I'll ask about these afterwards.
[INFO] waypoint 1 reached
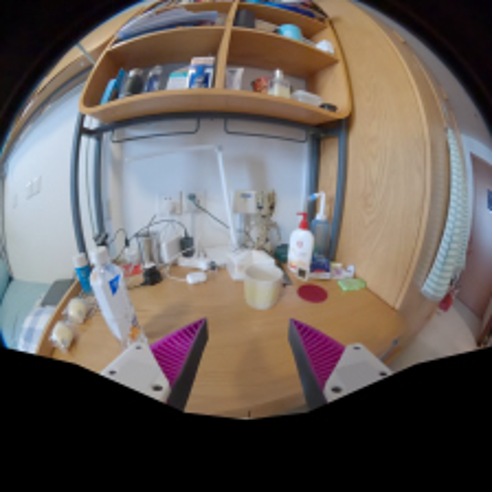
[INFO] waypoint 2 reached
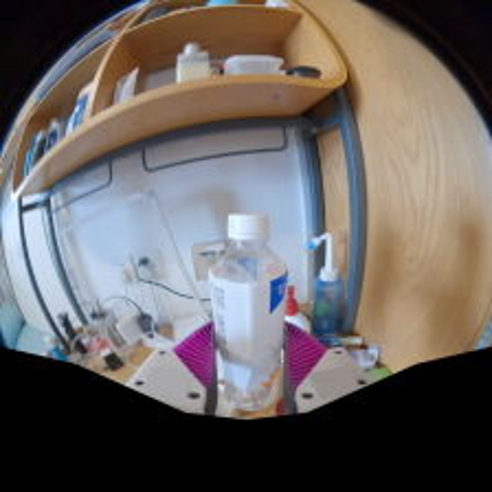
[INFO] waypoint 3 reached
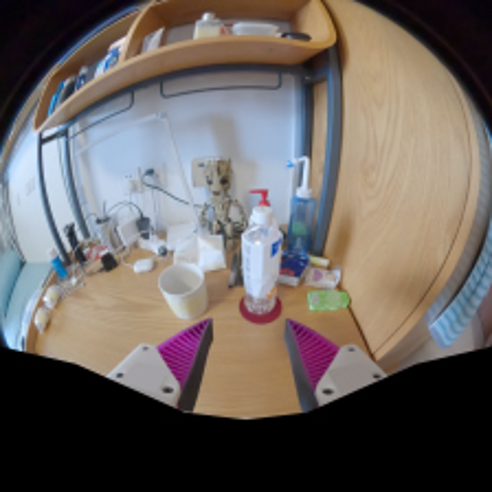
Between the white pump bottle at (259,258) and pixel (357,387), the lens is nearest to pixel (357,387).
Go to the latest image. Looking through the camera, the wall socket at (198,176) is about 50.9 cm away.
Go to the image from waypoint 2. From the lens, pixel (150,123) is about 24.4 cm away.
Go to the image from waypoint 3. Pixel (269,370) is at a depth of 26.2 cm.
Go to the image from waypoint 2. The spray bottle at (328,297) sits 36.3 cm from the camera.
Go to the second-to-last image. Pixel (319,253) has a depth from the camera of 49.9 cm.
